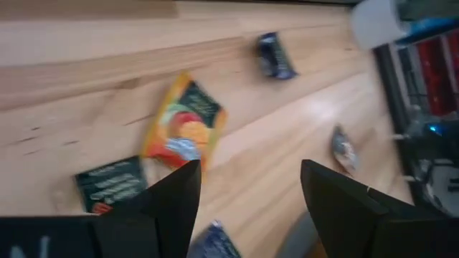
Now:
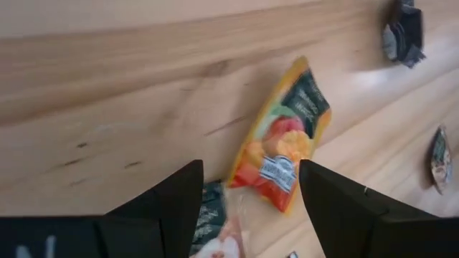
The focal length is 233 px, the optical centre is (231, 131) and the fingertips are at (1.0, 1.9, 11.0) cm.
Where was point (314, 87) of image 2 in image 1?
[203, 93]
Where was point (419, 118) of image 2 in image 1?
[313, 118]
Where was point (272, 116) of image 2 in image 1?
[171, 111]
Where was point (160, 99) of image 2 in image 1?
[90, 102]
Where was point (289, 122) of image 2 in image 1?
[187, 116]
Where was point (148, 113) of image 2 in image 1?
[82, 110]
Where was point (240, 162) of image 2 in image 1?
[150, 141]
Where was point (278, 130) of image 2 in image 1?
[178, 120]
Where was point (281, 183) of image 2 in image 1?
[187, 155]
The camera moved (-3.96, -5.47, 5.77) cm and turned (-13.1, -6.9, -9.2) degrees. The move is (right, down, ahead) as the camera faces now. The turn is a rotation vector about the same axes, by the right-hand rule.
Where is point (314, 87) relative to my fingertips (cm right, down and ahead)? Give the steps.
In image 1: (203, 93)
Lens distortion: small
With the camera's turn undone = (203, 93) rotated by (13.1, 6.9, 9.2) degrees = (242, 34)
Parallax in x = 242 - 314 = -72 px
Pixels from centre = 242 - 231 = 11 px
Depth = (focal length * move right - pixels from centre * move ahead) / parallax = (233 * (-3.96) - 11 * 5.77) / (-72) = (-922.68 - 63.47) / (-72) = -986.15 / (-72) = 13.7 cm
Right of the camera = (x - centre x) * depth / focal length = (314 - 231) * 13.7 / 233 = 4.9 cm
Down from the camera = (y - centre y) * depth / focal length = (87 - 131) * 13.7 / 233 = -2.6 cm
Offset = (right, down, depth) - fingertips = (4.9, -2.6, 13.7) - (1.0, 1.9, 11.0) = (3.9, -4.5, 2.7) cm
Between the fingers? no
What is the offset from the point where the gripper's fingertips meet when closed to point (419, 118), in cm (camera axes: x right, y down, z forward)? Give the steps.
In image 1: (313, 118)
Lens distortion: small
With the camera's turn undone = (313, 118) rotated by (13.1, 6.9, 9.2) degrees = (355, 78)
Parallax in x = 355 - 419 = -64 px
Pixels from centre = 355 - 231 = 124 px
Depth = (focal length * move right - pixels from centre * move ahead) / parallax = (233 * (-3.96) - 124 * 5.77) / (-64) = (-922.68 - 715.48) / (-64) = -1638.16 / (-64) = 25.6 cm
Right of the camera ≈ 20.9 cm
Down from the camera ≈ -1.4 cm
Offset = (right, down, depth) - fingertips = (20.9, -1.4, 25.6) - (1.0, 1.9, 11.0) = (19.9, -3.3, 14.6) cm
Between the fingers? no
